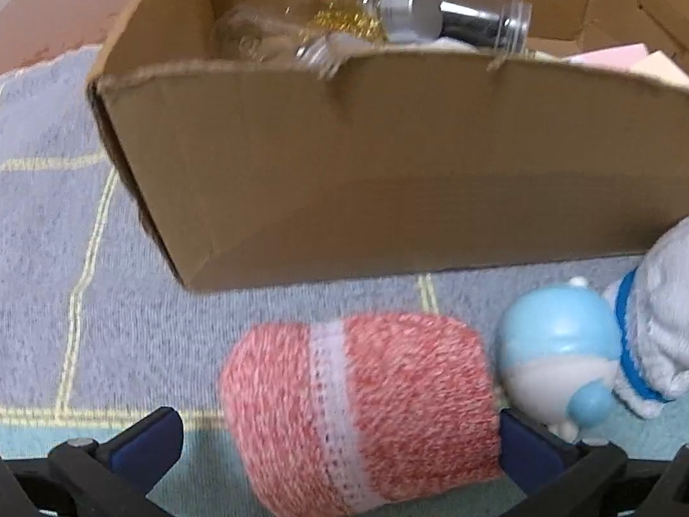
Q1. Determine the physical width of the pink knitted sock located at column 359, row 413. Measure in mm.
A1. 76 mm

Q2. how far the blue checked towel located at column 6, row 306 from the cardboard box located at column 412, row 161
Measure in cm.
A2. 19.4 cm

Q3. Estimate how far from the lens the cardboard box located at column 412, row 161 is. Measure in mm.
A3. 134 mm

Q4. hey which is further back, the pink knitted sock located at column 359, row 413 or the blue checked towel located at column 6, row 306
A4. the blue checked towel

